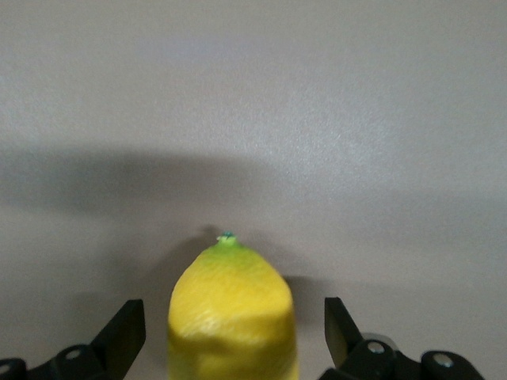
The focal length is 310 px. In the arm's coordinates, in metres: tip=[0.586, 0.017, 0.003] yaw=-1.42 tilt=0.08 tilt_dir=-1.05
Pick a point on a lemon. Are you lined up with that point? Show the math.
Lemon: pixel (230, 312)
Going straight down, the gripper lands at: (235, 302)
Gap right in the image ~ -0.002 m
Gap up in the image ~ 0.020 m, ignoring height (the point only appears below the landing spot because of the viewpoint)
Image right, in the arm's axes = (cos(yaw), sin(yaw)) = (cos(-1.42), sin(-1.42)) = (0.150, -0.989)
Image up, in the arm's axes = (-sin(yaw), cos(yaw)) = (0.989, 0.150)
Move = gap right * image right + gap up * image up = -0.002 * (0.150, -0.989) + 0.020 * (0.989, 0.150) = (0.019, 0.005) m
Goal = tip + move = (0.586, 0.017) + (0.019, 0.005) = (0.605, 0.022) m
Distance to move = sqrt(0.019**2 + 0.005**2) = 0.01965 m
Lined up (within 0.02 m)? 0.01965 < 0.02, so yes
